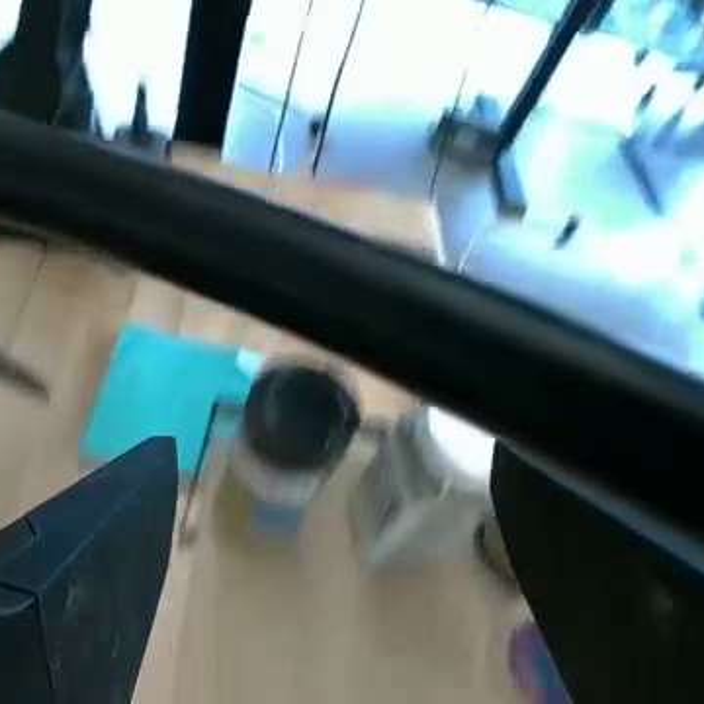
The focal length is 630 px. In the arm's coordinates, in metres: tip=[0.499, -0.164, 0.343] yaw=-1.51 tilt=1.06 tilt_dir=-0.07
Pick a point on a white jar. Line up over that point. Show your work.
White jar: at (411, 487)
Spot straight below the gripper: below the image
Offset right in the image ≈ 0.078 m
Offset up in the image ≈ 0.069 m
Image right, in the arm's axes = (cos(yaw), sin(yaw)) = (cos(-1.51), sin(-1.51)) = (0.061, -0.998)
Image up, in the arm's axes = (-sin(yaw), cos(yaw)) = (0.998, 0.061)
Move = offset right × image right + offset up × image up = 0.078 × (0.061, -0.998) + 0.069 × (0.998, 0.061) = (0.074, -0.074) m
New position = tip + move = (0.499, -0.164) + (0.074, -0.074) = (0.573, -0.238) m
Length of the move = √(0.074² + (-0.074)²) = 0.105 m
Lined up to begin with (within 0.02 m)? 0.105 ≥ 0.02, so no
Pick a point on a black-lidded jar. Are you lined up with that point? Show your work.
Black-lidded jar: at (296, 415)
Spot straight below the gripper: below the image
Offset right in the image ≈ 0.021 m
Offset up in the image ≈ 0.079 m
Image right, in the arm's axes = (cos(yaw), sin(yaw)) = (cos(-1.51), sin(-1.51)) = (0.061, -0.998)
Image up, in the arm's axes = (-sin(yaw), cos(yaw)) = (0.998, 0.061)
Move = offset right × image right + offset up × image up = 0.021 × (0.061, -0.998) + 0.079 × (0.998, 0.061) = (0.080, -0.016) m
New position = tip + move = (0.499, -0.164) + (0.080, -0.016) = (0.579, -0.180) m
Length of the move = √(0.080² + (-0.016)²) = 0.082 m
Lined up (within 0.02 m)? 0.082 ≥ 0.02, so no
